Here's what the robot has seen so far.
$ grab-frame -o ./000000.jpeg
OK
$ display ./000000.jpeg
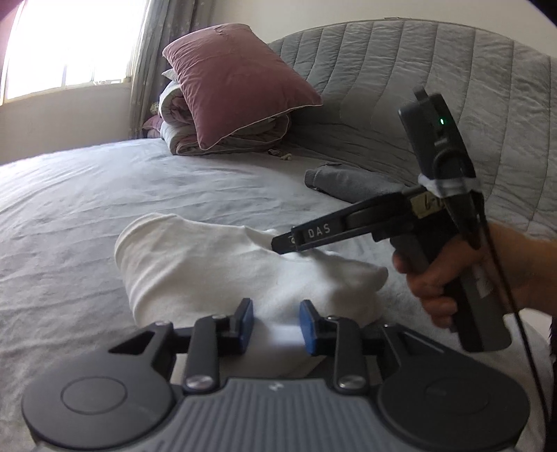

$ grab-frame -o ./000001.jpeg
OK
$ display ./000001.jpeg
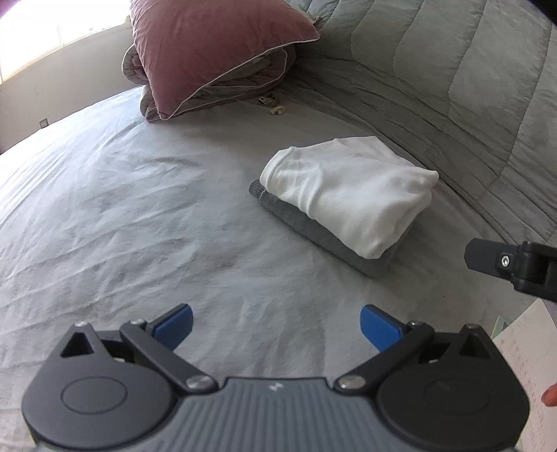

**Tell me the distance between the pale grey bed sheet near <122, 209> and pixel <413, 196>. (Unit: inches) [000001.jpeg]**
Roughly 16.4 in.

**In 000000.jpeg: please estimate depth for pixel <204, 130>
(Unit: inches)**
It's about 28.2 in away.

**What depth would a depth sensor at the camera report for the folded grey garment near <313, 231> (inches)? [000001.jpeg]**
Looks like 11.9 in.

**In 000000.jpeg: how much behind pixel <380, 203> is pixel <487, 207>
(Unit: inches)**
Around 13.7 in deeper.

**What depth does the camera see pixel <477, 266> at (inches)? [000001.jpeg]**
It's 4.5 in away.

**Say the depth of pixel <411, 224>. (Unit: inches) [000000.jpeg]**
Around 5.2 in.

